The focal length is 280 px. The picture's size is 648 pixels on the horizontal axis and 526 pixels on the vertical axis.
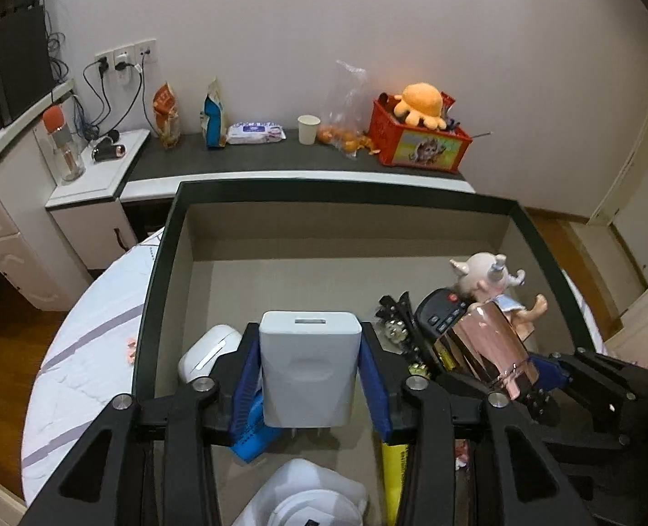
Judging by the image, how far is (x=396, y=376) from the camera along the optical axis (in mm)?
83

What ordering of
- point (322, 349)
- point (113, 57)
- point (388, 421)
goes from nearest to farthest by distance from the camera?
point (388, 421), point (322, 349), point (113, 57)

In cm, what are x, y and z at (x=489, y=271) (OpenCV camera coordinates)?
(11.3, 0.6, 16.7)

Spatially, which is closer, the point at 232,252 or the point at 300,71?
the point at 232,252

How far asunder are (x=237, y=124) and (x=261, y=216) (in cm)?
88.2

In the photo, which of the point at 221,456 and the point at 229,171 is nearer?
the point at 221,456

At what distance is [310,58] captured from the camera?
2.445ft

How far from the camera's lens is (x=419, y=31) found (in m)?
0.689

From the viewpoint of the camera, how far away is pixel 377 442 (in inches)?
5.24

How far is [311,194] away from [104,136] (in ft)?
3.493

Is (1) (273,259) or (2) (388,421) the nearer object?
(2) (388,421)

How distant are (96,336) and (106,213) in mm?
725

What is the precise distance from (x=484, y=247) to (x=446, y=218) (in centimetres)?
6.2

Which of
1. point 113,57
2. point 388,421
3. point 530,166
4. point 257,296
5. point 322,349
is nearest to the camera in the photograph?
point 388,421

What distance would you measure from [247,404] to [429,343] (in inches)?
5.05

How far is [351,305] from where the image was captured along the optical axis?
18.6 cm

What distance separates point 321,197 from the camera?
18.4 centimetres

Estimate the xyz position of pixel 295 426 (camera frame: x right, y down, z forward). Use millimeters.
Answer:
(-11, 73, 109)

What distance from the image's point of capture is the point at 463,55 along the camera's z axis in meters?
0.762

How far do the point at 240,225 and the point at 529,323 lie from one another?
0.213 m

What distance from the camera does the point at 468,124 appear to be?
1.025 meters

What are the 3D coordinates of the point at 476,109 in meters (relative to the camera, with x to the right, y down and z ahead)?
(0.682, -0.665, 0.963)

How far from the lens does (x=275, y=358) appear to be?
10.2 cm
